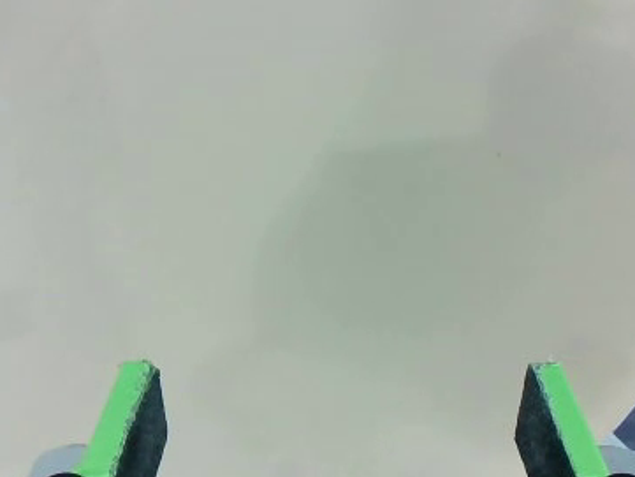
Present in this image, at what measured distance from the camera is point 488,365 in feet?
1.104

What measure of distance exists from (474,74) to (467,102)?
0.047ft

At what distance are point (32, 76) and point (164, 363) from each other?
0.152 m

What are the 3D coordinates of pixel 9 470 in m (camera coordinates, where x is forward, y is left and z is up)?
(0.311, 0.173, -0.130)

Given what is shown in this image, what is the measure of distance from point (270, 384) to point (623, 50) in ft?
0.847

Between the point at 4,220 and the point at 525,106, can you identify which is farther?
the point at 525,106

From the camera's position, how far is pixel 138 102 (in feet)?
0.902

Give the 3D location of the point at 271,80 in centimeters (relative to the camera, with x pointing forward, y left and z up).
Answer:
(28.1, 2.1, 7.2)

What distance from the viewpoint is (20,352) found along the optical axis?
29.5cm

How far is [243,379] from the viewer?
0.316m

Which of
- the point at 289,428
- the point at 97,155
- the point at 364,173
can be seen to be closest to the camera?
the point at 97,155

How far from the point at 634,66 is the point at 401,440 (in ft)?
0.801

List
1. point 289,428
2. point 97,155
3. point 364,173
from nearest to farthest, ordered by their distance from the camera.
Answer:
point 97,155 < point 364,173 < point 289,428

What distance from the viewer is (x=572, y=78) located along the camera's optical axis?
0.991 feet

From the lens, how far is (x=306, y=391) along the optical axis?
32.3 centimetres

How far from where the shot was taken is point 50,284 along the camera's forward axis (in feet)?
0.948

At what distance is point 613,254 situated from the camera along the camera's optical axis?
33.2cm

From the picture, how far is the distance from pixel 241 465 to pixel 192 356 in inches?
2.79

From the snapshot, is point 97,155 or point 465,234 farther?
point 465,234

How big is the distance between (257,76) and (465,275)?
14.4cm

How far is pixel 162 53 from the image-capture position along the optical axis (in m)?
0.271

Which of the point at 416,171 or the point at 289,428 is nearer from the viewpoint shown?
the point at 416,171

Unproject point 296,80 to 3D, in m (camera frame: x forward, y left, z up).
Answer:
(0.283, 0.010, 0.072)
